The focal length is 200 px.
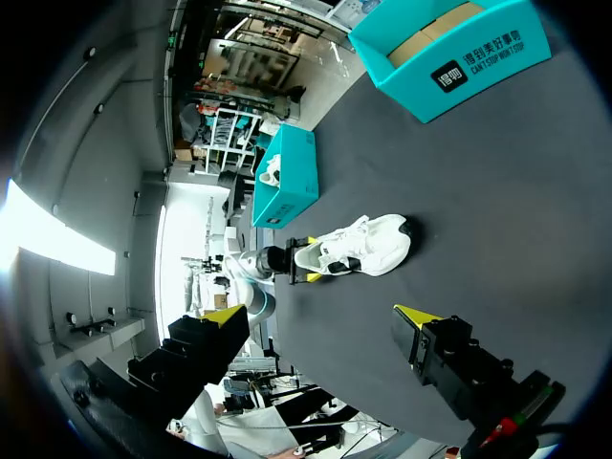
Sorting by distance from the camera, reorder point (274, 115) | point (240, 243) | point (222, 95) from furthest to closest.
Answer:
point (274, 115)
point (222, 95)
point (240, 243)

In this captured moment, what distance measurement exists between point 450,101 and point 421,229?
0.819ft

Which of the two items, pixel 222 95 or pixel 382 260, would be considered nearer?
pixel 382 260

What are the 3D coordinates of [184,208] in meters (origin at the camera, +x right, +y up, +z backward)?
(-3.476, 0.668, -4.209)

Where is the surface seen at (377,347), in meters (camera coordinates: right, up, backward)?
(0.126, -0.253, -0.390)

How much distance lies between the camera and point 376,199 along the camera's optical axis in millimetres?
436

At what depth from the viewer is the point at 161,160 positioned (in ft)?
11.745

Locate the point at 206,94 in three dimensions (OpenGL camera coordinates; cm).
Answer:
(-178.7, 219.1, -215.8)

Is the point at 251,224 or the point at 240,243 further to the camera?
the point at 240,243

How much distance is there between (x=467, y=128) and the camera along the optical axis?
24.0 cm

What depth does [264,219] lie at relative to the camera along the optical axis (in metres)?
0.801

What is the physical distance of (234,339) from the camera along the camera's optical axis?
8.9 cm

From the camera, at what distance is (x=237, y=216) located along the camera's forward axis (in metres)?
4.061

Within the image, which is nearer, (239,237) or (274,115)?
(239,237)

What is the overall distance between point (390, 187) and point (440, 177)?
11.9cm

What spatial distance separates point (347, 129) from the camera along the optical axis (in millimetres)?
540

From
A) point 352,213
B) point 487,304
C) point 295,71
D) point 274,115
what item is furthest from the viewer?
point 295,71

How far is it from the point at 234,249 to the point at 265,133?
8.707 feet

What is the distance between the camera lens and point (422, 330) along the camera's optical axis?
76 millimetres

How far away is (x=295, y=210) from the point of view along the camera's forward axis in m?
0.743

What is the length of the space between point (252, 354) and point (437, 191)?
9.583ft

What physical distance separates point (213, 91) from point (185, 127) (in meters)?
0.807

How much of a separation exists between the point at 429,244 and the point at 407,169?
0.508 ft
